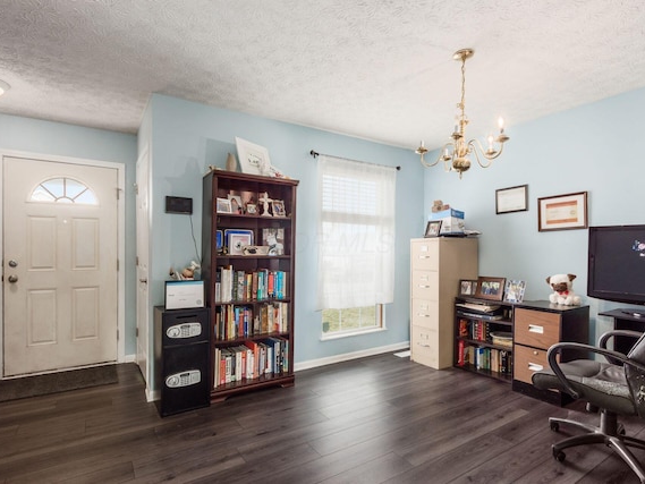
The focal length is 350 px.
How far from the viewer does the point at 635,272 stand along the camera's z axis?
2617mm

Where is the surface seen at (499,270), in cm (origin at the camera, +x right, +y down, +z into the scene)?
(190, 31, 375)

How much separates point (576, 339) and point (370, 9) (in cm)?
297

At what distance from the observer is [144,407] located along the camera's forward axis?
2.71 m

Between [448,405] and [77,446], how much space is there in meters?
2.62

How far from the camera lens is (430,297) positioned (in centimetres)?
372

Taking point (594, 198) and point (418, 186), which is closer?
point (594, 198)

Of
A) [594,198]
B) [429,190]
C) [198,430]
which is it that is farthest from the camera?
[429,190]

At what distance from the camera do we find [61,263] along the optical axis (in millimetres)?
3495

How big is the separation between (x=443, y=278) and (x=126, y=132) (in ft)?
12.4

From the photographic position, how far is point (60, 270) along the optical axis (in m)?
3.49

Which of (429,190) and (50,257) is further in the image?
(429,190)

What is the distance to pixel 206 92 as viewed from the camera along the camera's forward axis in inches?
114

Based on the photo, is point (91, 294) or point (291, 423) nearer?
point (291, 423)

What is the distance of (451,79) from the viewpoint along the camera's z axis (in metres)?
2.65

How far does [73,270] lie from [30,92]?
1.68 m

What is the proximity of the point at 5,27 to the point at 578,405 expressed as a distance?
15.6 feet

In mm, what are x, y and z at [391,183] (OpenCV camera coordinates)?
(840, -719, 4235)

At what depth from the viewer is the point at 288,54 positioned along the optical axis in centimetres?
233

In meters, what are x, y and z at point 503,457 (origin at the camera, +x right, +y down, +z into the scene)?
(1.08, 1.29, 2.08)

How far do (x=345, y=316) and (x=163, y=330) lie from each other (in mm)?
2090

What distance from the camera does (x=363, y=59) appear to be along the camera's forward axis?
2373mm

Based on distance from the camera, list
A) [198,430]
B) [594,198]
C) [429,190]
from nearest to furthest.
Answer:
[198,430] < [594,198] < [429,190]
